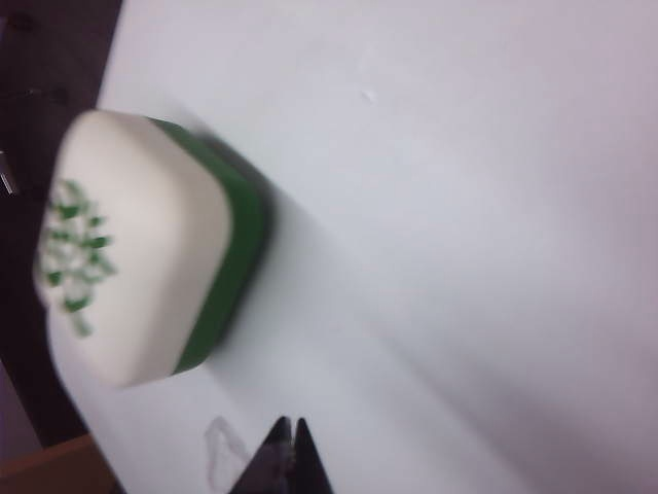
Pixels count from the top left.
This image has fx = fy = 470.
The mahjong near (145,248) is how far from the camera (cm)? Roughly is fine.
16 cm

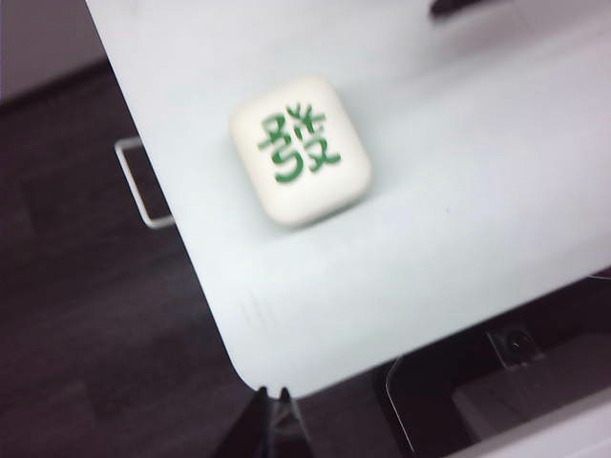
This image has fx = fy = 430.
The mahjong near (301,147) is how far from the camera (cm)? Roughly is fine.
30 cm

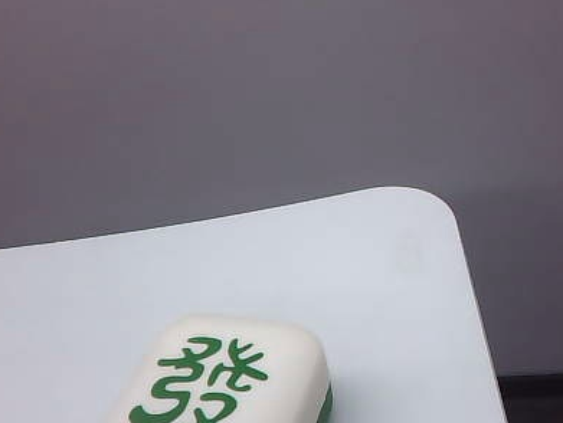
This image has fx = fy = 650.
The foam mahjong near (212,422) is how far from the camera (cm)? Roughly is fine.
26 cm

